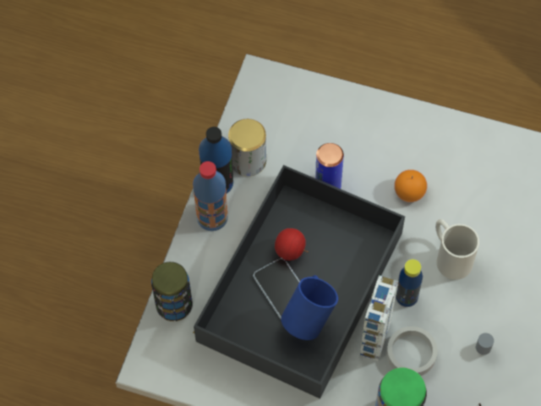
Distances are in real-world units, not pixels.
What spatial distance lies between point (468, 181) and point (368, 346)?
0.44m

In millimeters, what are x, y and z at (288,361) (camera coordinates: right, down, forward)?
(34, 297, 2542)

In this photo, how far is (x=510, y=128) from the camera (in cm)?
277.9

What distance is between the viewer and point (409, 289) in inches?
99.34

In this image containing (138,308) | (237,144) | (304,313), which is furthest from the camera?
(138,308)

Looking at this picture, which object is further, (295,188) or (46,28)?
(46,28)

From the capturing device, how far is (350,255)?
264.3 cm

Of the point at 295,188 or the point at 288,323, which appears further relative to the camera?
the point at 295,188

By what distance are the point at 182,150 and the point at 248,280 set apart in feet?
3.09

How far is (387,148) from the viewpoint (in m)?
2.76

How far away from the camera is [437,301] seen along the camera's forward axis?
102.37 inches

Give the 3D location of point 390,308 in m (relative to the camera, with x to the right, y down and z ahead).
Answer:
(0.212, 0.187, 2.409)

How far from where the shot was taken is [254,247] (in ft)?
8.71

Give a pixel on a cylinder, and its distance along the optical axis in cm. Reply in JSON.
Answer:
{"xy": [484, 343], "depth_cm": 252.0}

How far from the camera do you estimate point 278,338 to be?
2.56 metres

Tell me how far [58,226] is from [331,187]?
1.01 metres

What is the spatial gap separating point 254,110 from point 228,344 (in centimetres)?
55.0

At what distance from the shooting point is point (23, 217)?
3409 millimetres
